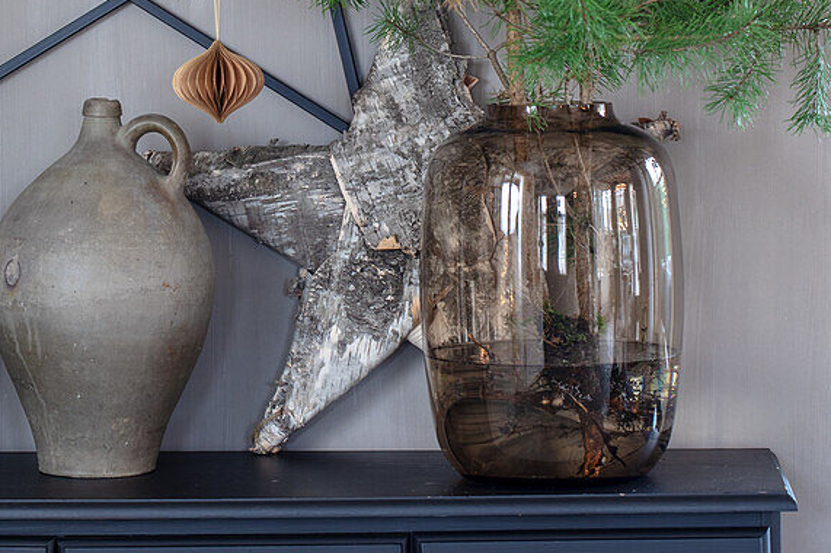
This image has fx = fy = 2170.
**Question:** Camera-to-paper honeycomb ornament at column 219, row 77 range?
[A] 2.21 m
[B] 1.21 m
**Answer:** [A] 2.21 m

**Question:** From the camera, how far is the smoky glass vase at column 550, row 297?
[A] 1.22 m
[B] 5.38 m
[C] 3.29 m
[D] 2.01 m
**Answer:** [D] 2.01 m

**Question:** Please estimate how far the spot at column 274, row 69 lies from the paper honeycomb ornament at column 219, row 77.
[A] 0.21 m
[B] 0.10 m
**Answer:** [B] 0.10 m

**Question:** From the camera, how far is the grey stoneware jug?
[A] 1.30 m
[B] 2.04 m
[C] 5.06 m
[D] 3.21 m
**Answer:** [B] 2.04 m

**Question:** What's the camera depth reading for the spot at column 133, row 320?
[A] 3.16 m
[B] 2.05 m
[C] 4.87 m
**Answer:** [B] 2.05 m

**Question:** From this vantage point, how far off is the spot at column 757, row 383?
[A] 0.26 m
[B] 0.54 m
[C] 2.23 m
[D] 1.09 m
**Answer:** [C] 2.23 m

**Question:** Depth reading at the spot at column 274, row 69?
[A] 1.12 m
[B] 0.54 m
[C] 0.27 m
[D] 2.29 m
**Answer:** [D] 2.29 m

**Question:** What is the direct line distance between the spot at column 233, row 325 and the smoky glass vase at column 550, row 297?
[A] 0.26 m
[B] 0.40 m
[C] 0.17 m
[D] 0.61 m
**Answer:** [B] 0.40 m

